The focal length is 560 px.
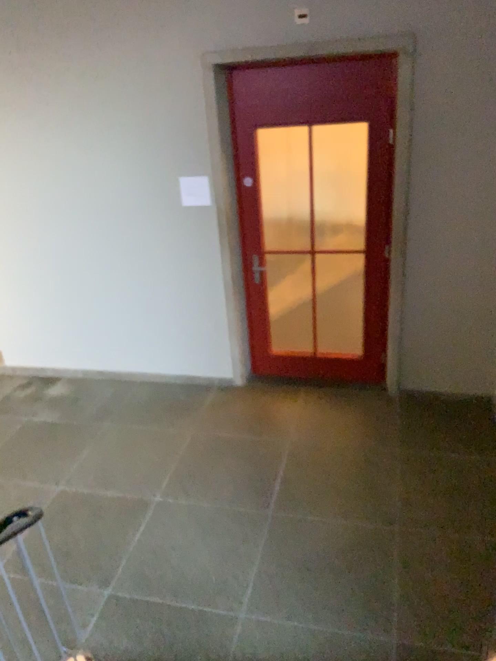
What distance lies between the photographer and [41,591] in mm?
2668

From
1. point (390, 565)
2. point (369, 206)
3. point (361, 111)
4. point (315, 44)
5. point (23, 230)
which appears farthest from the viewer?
point (23, 230)

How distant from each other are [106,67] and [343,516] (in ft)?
10.6

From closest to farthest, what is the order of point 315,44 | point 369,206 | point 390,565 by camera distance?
1. point 390,565
2. point 315,44
3. point 369,206

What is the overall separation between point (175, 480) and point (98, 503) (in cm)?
50

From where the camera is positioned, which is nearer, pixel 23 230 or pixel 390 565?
pixel 390 565

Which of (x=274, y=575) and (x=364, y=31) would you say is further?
(x=364, y=31)

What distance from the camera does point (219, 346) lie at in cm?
447

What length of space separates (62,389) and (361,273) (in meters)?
2.68

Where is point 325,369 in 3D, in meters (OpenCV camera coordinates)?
(0.63, 0.37, 4.48)

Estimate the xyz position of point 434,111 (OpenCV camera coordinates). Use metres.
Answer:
(1.12, -1.28, 3.35)

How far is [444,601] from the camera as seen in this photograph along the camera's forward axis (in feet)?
8.79

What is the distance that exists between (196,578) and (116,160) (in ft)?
9.19

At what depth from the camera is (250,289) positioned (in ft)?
14.2

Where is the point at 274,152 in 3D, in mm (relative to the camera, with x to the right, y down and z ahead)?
(185, -1174, 3828)

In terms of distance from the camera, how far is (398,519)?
126 inches

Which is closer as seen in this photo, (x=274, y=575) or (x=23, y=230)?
(x=274, y=575)

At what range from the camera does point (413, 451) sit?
3.71 metres

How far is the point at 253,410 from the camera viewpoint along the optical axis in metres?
4.30

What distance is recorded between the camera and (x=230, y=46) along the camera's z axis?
11.4 feet

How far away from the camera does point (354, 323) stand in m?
4.24

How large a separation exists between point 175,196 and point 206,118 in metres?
0.58

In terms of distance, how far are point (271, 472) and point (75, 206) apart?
244cm
